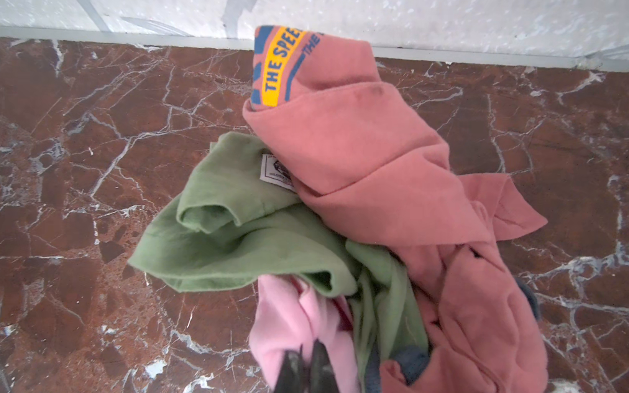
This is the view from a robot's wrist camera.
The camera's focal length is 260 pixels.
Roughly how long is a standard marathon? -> A standard marathon is about 42.2 kilometres long.
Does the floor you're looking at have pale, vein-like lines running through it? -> Yes, the floor has pale, vein-like lines running through it.
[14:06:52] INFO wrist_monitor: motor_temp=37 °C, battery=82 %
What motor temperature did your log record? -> The log recorded a motor temperature of 37 °C.
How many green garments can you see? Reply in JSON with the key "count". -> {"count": 1}
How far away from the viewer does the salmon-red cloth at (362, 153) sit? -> 5.6 inches.
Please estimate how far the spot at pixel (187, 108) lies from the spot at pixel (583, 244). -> 18.3 inches.
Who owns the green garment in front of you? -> I can't tell who owns the green garment from a photo.
